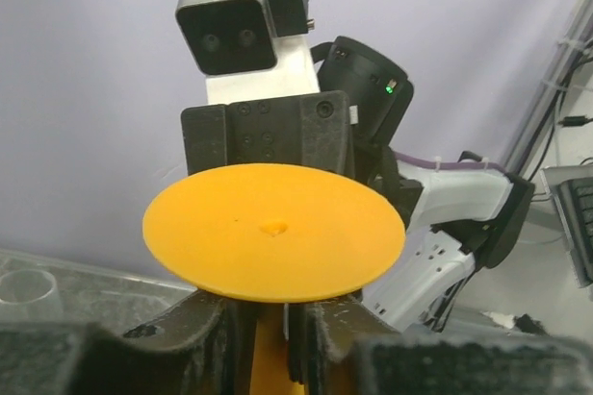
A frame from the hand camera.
State the distance between the gripper fingertips and the stem at pixel 275,383. Answer in m. Answer in JSON. Answer: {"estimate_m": 0.044}
